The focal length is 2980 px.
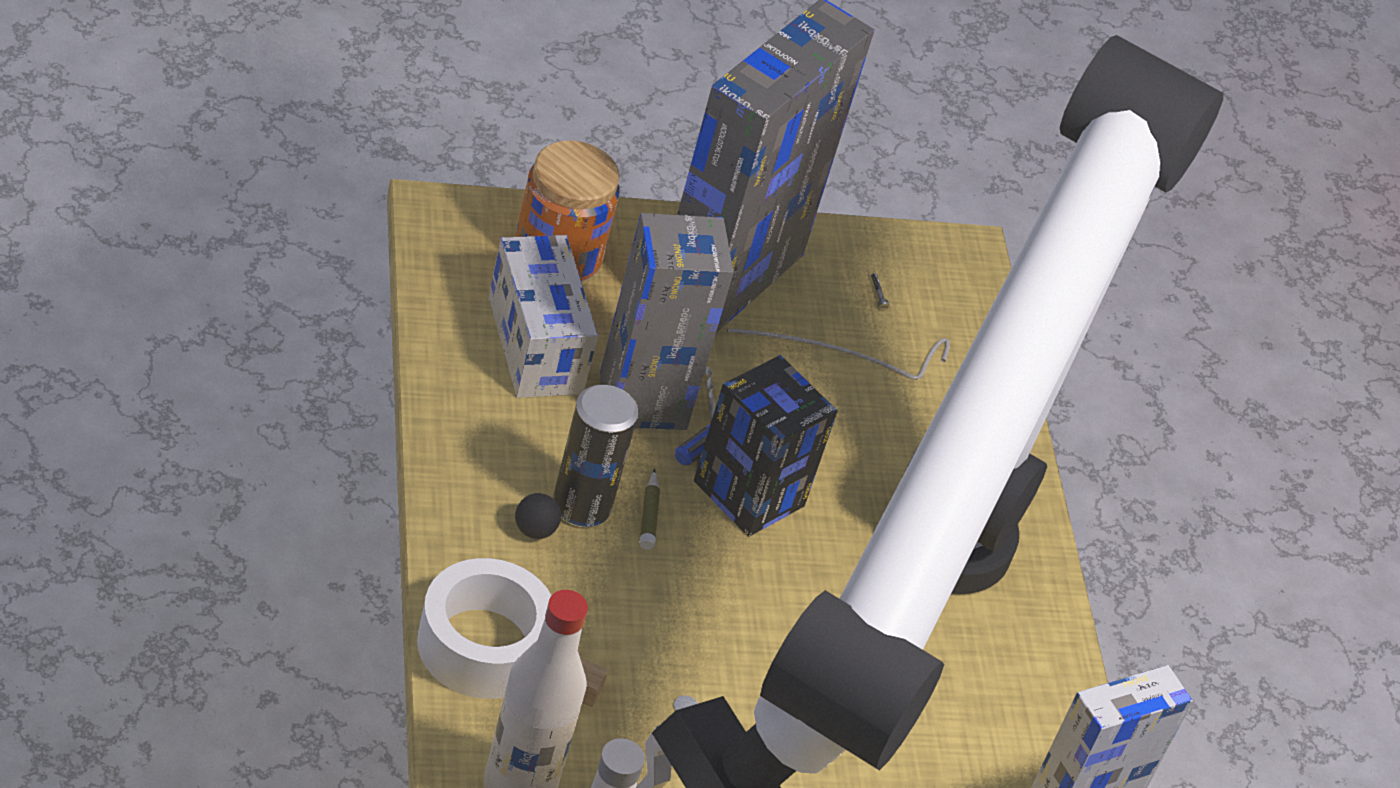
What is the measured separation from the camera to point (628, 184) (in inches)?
151.41

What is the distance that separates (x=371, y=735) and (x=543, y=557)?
0.69 m

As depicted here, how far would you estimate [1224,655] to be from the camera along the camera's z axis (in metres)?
3.50

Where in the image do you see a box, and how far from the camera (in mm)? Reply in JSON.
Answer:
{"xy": [764, 445], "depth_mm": 2548}

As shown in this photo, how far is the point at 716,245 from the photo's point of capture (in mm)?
2564

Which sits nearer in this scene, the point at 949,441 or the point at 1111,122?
the point at 949,441

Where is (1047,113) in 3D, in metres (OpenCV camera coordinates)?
(0.480, -0.388, 4.113)

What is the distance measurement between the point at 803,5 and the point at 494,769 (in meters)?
2.02

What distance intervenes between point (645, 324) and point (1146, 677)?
53.9cm

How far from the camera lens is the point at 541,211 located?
8.943 feet

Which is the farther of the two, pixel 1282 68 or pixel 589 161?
pixel 1282 68

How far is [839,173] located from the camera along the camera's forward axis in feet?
12.93

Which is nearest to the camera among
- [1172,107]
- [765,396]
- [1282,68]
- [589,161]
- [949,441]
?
[949,441]

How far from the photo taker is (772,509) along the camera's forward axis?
261.4 centimetres

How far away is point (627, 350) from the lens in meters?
2.60

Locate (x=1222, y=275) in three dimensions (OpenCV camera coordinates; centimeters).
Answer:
(69.5, -15.8, 395.7)

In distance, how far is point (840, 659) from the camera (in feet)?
6.77

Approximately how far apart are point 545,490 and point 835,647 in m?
0.60
